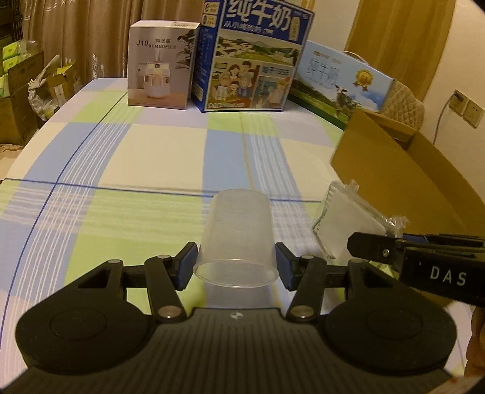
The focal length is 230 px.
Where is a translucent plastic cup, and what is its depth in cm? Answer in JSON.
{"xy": [236, 253], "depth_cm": 13.1}
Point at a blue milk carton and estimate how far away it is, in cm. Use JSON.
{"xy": [251, 43], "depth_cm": 39.1}
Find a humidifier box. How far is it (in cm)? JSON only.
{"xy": [160, 47], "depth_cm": 35.7}
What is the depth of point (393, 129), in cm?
37.3
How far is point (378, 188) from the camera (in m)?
0.294
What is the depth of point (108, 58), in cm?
113.5
